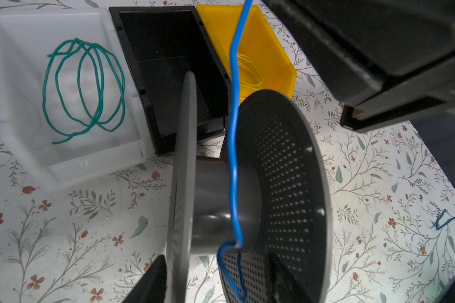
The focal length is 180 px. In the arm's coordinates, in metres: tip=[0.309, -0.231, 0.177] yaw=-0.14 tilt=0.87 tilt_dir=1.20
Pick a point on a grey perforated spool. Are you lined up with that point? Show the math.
Grey perforated spool: at (286, 212)
Where the gripper would land if lowered straight down: (182, 248)
Offset right in the picture ≈ 0.046 m
Offset up in the picture ≈ 0.026 m
Picture right, in the arm's axes = (cos(yaw), sin(yaw)) = (cos(-0.14), sin(-0.14)) = (0.990, -0.140)
Picture up, in the arm's axes = (-sin(yaw), cos(yaw)) = (0.140, 0.990)
Move = offset right · picture right + offset up · picture up = 0.046 · (0.990, -0.140) + 0.026 · (0.140, 0.990) = (0.049, 0.019) m
New position = tip + move = (0.309, -0.231) + (0.049, 0.019) = (0.358, -0.212) m
Length of the move = √(0.049² + 0.019²) = 0.053 m
Lined up (within 0.02 m)? 0.053 ≥ 0.02, so no
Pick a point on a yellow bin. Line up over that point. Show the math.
Yellow bin: at (266, 69)
Where the gripper would land if lowered straight down: (182, 248)
Offset right in the picture ≈ 0.132 m
Offset up in the picture ≈ 0.279 m
Picture right, in the arm's axes = (cos(yaw), sin(yaw)) = (cos(-0.14), sin(-0.14)) = (0.990, -0.140)
Picture up, in the arm's axes = (-sin(yaw), cos(yaw)) = (0.140, 0.990)
Move = offset right · picture right + offset up · picture up = 0.132 · (0.990, -0.140) + 0.279 · (0.140, 0.990) = (0.170, 0.258) m
New position = tip + move = (0.309, -0.231) + (0.170, 0.258) = (0.479, 0.027) m
Length of the move = √(0.170² + 0.258²) = 0.309 m
Lined up already (within 0.02 m)? 0.309 ≥ 0.02, so no
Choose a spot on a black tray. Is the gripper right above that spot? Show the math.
Black tray: at (164, 40)
Where the gripper would land if lowered straight down: (182, 248)
Offset right in the picture ≈ -0.050 m
Offset up in the picture ≈ 0.290 m
Picture right, in the arm's axes = (cos(yaw), sin(yaw)) = (cos(-0.14), sin(-0.14)) = (0.990, -0.140)
Picture up, in the arm's axes = (-sin(yaw), cos(yaw)) = (0.140, 0.990)
Move = offset right · picture right + offset up · picture up = -0.050 · (0.990, -0.140) + 0.290 · (0.140, 0.990) = (-0.009, 0.294) m
New position = tip + move = (0.309, -0.231) + (-0.009, 0.294) = (0.300, 0.063) m
Length of the move = √((-0.009)² + 0.294²) = 0.294 m
Lined up (within 0.02 m)? 0.294 ≥ 0.02, so no
